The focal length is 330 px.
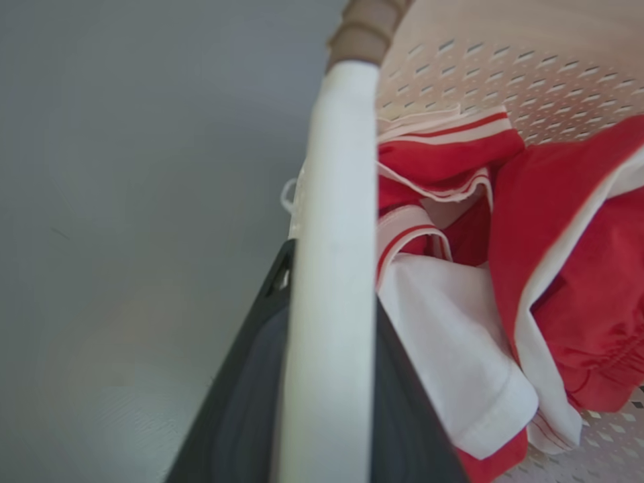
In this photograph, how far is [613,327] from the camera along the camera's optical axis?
0.140m

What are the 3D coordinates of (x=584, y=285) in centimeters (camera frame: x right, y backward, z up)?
(10.5, -13.4, -1.8)

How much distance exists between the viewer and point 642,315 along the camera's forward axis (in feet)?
0.450

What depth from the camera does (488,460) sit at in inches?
5.70

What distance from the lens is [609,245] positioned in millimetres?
129

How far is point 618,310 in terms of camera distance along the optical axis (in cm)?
13.4

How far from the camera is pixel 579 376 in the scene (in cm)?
15.9

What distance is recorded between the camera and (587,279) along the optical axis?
0.438 feet

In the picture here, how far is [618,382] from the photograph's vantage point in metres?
0.151

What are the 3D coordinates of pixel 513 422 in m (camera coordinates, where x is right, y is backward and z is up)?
(0.076, -0.134, -0.072)

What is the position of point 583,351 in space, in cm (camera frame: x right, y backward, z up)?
(11.2, -14.3, -4.7)

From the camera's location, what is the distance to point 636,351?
14.1 centimetres
